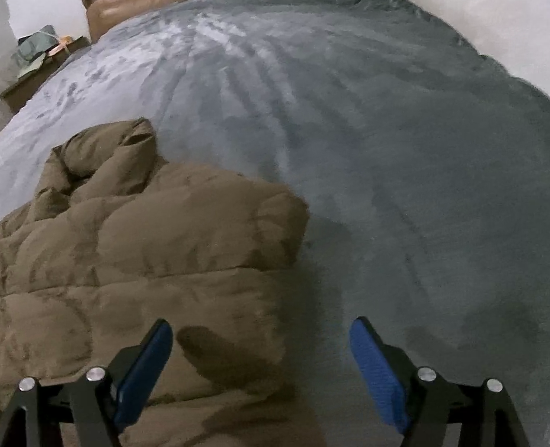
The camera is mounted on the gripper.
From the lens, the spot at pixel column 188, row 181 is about 9.4 inches away.
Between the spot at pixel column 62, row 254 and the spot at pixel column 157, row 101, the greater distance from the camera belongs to the spot at pixel column 157, row 101.
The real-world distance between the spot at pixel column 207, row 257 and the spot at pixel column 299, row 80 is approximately 14.3 inches.
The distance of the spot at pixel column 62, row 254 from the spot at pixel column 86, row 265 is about 1.0 inches.
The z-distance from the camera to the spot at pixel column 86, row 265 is 5.6 inches.
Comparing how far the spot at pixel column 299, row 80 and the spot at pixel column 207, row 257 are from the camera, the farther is the spot at pixel column 299, row 80.
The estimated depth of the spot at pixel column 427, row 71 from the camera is 16.6 inches.
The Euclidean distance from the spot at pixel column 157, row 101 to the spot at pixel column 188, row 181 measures 10.9 inches.
